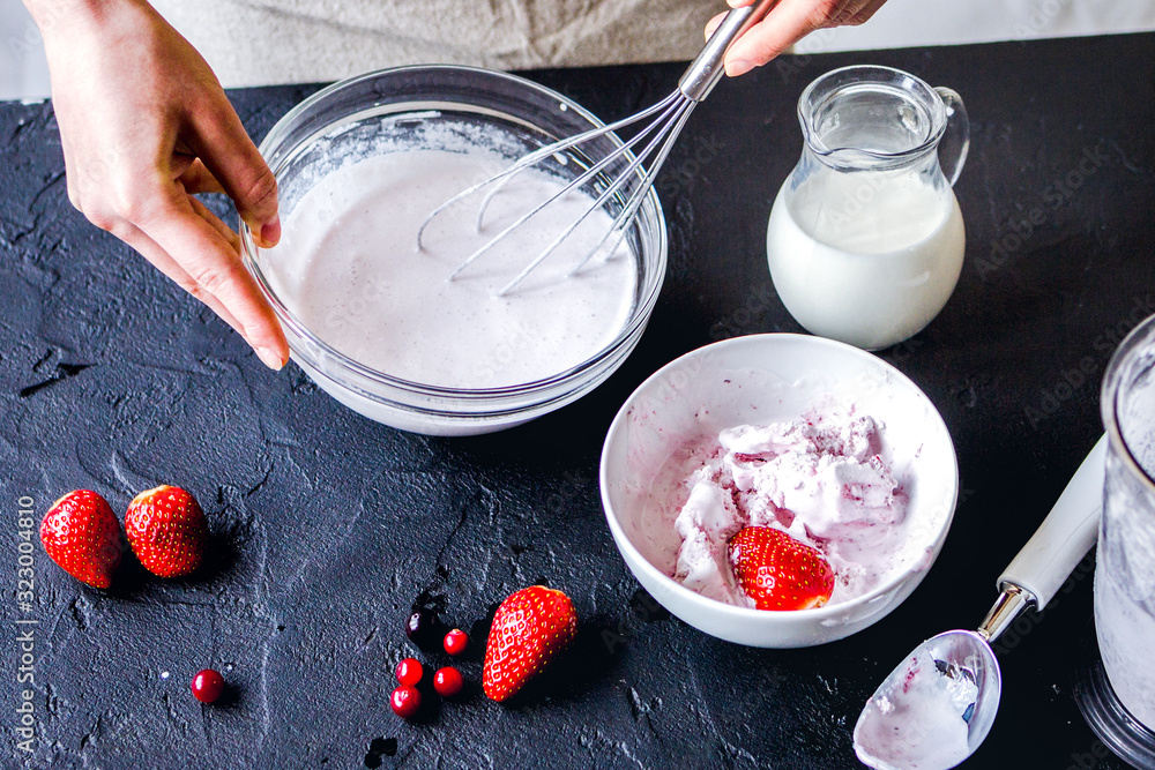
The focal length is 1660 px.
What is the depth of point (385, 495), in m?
0.687
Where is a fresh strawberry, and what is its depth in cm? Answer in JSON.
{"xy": [526, 638], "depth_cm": 63.5}
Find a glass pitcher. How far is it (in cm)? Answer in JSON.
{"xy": [870, 207], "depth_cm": 67.6}
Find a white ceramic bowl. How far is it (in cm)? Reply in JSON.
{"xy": [781, 400], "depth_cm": 68.4}
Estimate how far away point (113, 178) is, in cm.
61.1
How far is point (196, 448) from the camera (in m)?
0.697
